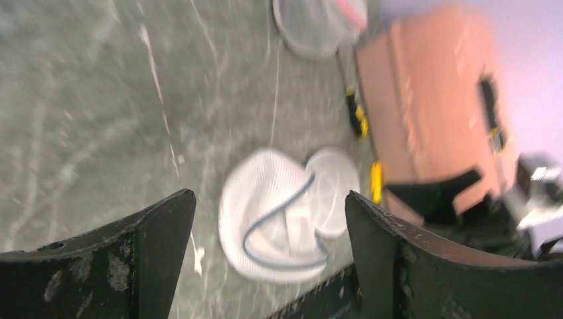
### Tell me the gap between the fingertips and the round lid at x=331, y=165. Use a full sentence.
Measured from the fingertips, the round lid at x=331, y=165 is 396 mm away.

